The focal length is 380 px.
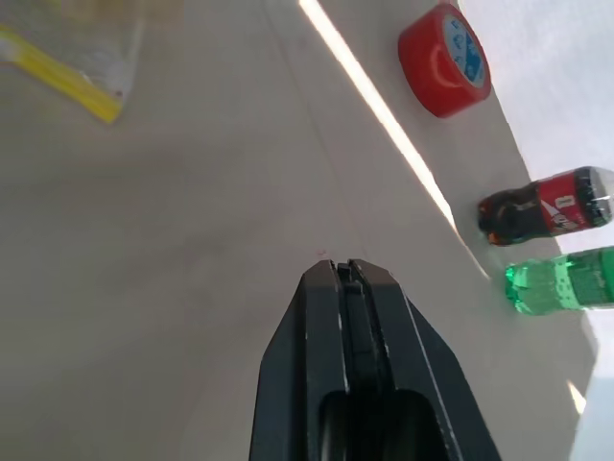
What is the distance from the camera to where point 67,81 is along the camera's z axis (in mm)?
186

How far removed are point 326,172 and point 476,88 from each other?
0.25 m

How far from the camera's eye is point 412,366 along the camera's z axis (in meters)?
0.06

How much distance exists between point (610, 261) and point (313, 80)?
0.36m

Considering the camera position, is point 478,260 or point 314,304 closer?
point 314,304

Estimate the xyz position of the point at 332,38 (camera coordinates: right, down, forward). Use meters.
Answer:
(0.031, -0.183, 0.362)

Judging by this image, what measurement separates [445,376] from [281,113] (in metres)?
0.25

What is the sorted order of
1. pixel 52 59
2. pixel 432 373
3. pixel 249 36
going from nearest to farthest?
pixel 432 373 < pixel 52 59 < pixel 249 36

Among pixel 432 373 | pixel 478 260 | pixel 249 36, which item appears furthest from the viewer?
pixel 478 260

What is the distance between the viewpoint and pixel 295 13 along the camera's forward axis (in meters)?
0.33

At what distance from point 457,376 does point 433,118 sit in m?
0.45

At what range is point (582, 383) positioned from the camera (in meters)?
0.56

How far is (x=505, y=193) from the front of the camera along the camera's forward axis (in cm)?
45.1

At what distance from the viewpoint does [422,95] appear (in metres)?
0.44

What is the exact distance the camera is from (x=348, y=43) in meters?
0.38

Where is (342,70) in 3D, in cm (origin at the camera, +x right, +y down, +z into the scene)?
(4.1, -15.1, 35.9)

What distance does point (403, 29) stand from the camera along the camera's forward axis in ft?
1.53

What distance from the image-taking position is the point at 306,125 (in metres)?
0.30

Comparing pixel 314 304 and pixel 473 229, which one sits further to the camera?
pixel 473 229

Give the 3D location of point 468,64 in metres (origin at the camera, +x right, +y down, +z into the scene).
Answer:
(0.199, -0.194, 0.443)

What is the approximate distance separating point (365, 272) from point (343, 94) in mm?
300

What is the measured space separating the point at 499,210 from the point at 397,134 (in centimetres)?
16.7

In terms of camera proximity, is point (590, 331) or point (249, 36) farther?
point (590, 331)
